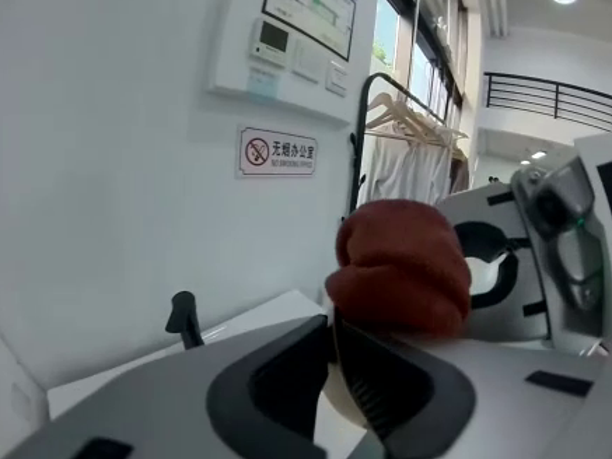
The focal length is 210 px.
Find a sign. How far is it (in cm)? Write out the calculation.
Location: (276, 151)
Opposite edges: (277, 132), (277, 177)
Size in the image = 177 - 132 = 45 px
Physical size ≈ 11.5 cm
Depth = focal length · physical size / size in the image = 210 · 11.5 / 45 = 53.7 cm
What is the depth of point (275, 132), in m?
0.498
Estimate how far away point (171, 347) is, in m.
0.372
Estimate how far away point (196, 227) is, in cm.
41.4
